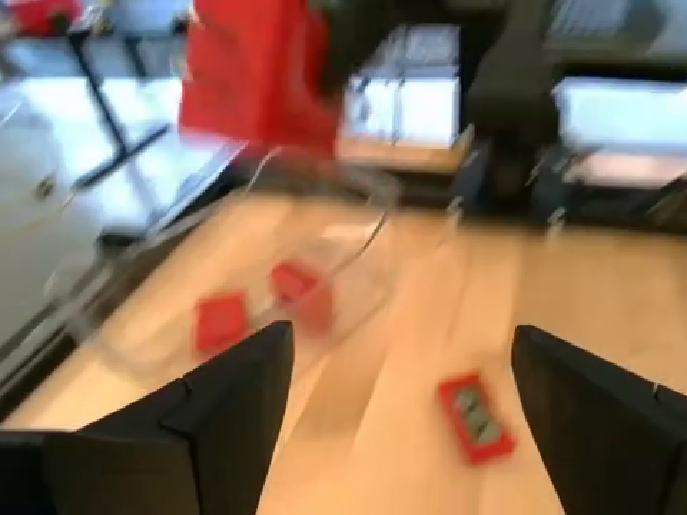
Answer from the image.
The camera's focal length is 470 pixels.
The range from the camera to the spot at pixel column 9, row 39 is two thousand one hundred fifty-nine millimetres.
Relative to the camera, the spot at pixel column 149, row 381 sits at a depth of four hundred three millimetres.
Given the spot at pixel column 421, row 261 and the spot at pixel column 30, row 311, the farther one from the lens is the spot at pixel column 30, row 311.
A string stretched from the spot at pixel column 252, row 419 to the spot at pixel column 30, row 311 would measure two thousand two hundred four millimetres.
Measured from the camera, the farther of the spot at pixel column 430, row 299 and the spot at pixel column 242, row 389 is the spot at pixel column 430, row 299.
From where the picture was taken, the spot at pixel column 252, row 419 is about eighty millimetres away.
